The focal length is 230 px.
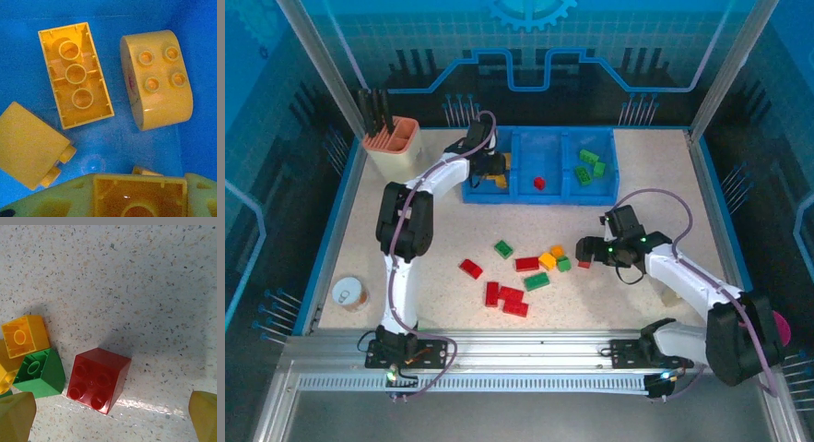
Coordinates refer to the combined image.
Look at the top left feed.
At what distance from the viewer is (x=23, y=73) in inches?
6.47

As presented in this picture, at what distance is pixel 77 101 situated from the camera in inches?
5.76

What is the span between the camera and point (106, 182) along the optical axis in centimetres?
7.8

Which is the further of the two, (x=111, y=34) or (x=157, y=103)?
(x=111, y=34)

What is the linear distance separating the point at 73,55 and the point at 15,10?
1.89 inches

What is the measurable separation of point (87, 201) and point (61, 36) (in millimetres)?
111

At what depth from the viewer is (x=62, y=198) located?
0.07 m

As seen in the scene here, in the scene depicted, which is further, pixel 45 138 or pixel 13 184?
pixel 13 184

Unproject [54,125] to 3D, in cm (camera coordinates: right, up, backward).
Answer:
(-3.6, -1.1, -16.0)

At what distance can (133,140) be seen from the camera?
16.1cm

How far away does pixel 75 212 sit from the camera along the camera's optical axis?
6.5cm

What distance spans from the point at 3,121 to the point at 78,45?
61mm

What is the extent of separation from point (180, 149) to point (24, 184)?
0.10 m

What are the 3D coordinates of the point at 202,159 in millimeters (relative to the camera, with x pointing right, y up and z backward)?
(55, -30, -130)

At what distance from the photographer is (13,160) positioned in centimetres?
12.7

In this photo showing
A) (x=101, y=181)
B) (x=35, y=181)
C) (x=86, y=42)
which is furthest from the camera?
(x=86, y=42)

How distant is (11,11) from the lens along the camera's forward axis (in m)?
0.15

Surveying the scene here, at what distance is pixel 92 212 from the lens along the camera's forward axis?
0.07 m

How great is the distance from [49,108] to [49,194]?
93 millimetres

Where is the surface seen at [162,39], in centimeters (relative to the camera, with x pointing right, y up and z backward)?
(3.3, 4.2, -13.6)

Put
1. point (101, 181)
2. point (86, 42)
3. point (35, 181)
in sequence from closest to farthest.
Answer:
1. point (101, 181)
2. point (35, 181)
3. point (86, 42)

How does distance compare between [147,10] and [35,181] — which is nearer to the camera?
[35,181]

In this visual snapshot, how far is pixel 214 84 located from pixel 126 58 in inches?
2.33
